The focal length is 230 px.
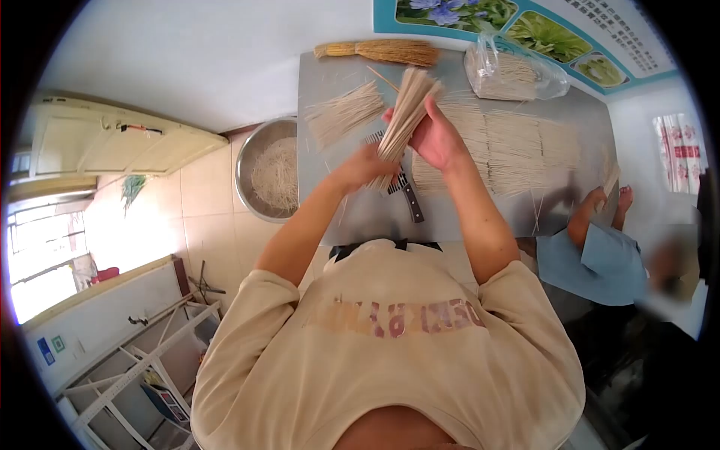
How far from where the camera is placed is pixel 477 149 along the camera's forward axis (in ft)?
2.096

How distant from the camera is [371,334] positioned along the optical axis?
265 millimetres

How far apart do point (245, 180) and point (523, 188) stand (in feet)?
5.162

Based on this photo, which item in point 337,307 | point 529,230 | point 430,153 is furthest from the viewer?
point 529,230

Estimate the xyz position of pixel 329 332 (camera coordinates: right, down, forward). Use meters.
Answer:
(-0.040, 0.134, 0.269)

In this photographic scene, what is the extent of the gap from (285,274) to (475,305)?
1.075 ft

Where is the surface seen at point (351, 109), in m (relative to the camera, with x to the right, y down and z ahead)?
(-0.031, -0.361, 0.648)

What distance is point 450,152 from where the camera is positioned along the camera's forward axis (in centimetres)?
36.6

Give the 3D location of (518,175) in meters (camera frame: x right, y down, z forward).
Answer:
(0.542, -0.177, 0.647)

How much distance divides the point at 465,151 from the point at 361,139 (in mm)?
383

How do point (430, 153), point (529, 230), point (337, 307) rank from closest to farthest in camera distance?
point (337, 307)
point (430, 153)
point (529, 230)

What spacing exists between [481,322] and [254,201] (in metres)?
1.505

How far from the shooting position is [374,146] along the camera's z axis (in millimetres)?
419

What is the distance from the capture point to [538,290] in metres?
0.276

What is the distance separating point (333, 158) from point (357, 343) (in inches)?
22.16

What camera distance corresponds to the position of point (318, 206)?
0.394 meters

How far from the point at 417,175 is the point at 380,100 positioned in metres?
0.264

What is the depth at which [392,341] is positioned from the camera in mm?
244

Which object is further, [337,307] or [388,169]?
[388,169]

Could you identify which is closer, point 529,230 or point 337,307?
point 337,307

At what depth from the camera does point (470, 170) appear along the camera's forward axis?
36.0cm

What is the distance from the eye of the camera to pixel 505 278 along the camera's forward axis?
1.051 feet
